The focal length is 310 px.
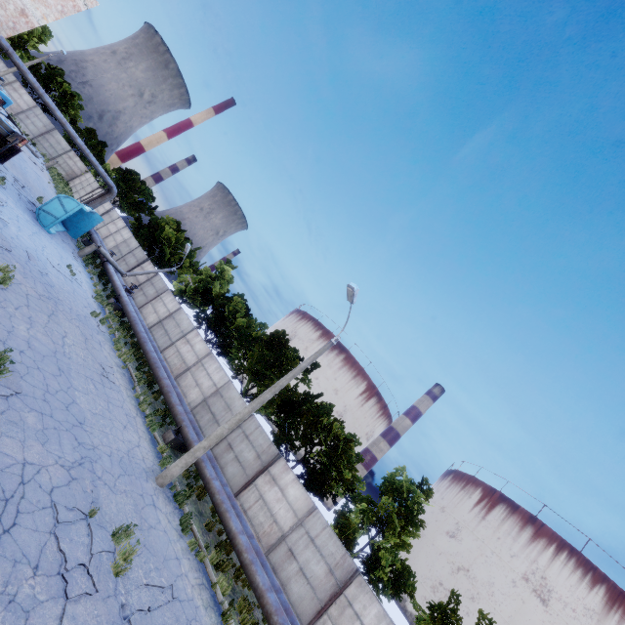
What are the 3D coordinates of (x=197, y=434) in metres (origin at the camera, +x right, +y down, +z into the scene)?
(-5.71, 6.05, 15.54)

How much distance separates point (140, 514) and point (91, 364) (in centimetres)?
702

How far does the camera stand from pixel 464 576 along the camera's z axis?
192 feet

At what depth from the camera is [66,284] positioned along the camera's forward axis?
17328mm

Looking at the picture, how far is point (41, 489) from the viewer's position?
6918 millimetres

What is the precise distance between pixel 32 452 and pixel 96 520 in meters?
2.24

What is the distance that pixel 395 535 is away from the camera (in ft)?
48.4

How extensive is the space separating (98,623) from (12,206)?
70.9ft

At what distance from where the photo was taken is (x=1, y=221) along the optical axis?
15180mm

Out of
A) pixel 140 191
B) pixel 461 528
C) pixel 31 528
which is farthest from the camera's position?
pixel 461 528

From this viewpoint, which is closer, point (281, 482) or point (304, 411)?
point (281, 482)

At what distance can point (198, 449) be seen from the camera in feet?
39.1

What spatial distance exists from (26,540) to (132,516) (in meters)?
3.39

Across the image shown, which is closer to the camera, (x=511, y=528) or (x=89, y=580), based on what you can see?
(x=89, y=580)

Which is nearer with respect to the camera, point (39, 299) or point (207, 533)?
point (207, 533)

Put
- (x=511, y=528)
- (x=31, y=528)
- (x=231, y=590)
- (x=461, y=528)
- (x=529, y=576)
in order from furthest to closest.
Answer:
1. (x=461, y=528)
2. (x=511, y=528)
3. (x=529, y=576)
4. (x=231, y=590)
5. (x=31, y=528)

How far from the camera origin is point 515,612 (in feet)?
173

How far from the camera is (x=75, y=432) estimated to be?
30.6 feet

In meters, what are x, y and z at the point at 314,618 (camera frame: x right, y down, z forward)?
(0.09, 11.73, 11.98)

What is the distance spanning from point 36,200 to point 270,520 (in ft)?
92.6

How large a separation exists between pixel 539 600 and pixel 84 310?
78.8 meters

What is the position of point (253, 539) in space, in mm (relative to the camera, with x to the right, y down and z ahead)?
(-2335, 8974, 12352)

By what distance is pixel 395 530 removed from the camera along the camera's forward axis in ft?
50.1
